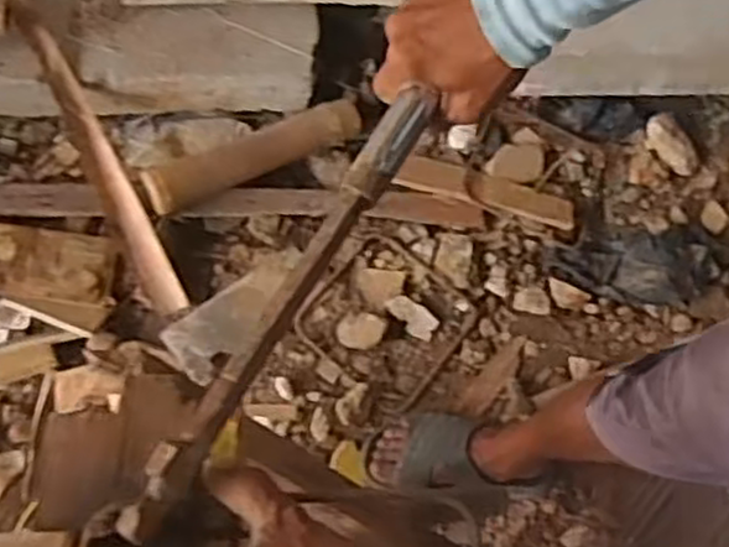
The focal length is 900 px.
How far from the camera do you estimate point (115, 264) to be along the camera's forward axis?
132.8 centimetres

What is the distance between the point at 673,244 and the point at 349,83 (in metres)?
0.582

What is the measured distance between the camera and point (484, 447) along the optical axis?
1218 mm

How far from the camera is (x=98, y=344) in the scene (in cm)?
129.0

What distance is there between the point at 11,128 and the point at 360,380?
0.682m

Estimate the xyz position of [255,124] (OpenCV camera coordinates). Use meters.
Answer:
(-0.177, -0.243, 1.446)

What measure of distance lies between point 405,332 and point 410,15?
2.864 ft

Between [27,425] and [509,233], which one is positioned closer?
[27,425]

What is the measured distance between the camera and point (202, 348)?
132.5cm

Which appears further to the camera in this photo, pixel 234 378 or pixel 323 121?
pixel 323 121

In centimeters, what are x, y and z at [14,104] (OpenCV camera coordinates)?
(-53.9, -26.0, 136.5)

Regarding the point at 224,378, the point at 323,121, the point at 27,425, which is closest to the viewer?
the point at 224,378

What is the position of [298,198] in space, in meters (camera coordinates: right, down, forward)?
(-0.102, -0.118, 1.398)

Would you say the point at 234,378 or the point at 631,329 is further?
the point at 631,329

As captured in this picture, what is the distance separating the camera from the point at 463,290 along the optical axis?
140.3 centimetres

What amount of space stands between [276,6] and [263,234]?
0.355 meters

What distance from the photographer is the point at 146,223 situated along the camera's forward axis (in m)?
1.340

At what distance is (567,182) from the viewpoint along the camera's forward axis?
148.4 cm

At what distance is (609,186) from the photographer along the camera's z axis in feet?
4.894

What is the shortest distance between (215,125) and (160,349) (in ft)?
1.211

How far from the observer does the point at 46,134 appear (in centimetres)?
142.4

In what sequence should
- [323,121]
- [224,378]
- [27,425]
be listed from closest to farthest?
[224,378]
[27,425]
[323,121]

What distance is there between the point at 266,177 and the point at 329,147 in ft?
0.375
